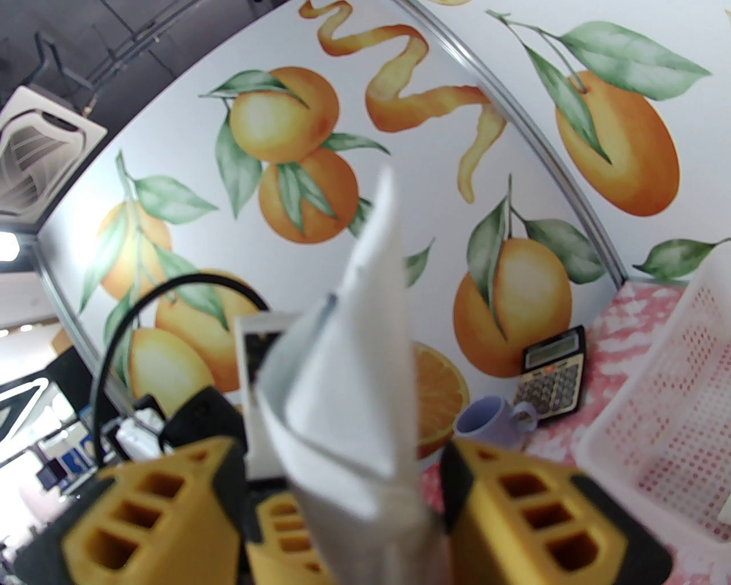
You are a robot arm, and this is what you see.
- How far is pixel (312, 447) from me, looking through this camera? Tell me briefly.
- The distance between the lens and pixel (312, 447) is 7.9 centimeters.
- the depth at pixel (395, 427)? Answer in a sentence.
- From where the picture was taken, pixel (395, 427) is about 7.8 centimeters away.
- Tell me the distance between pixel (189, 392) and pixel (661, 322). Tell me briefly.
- Between pixel (189, 392) and pixel (661, 322), the distance is 88.8 centimeters.
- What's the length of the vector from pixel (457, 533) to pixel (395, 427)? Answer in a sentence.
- The direct distance between pixel (457, 533) and pixel (395, 427) works out to 3.4 centimeters.
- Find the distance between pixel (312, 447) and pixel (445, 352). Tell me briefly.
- Pixel (312, 447) and pixel (445, 352) are 66.5 centimeters apart.
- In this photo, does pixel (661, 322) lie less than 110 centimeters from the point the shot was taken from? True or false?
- True
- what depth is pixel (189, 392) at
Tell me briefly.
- The image puts pixel (189, 392) at a depth of 70.5 centimeters.
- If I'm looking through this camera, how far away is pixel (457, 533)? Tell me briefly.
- Pixel (457, 533) has a depth from the camera of 7.2 centimeters.
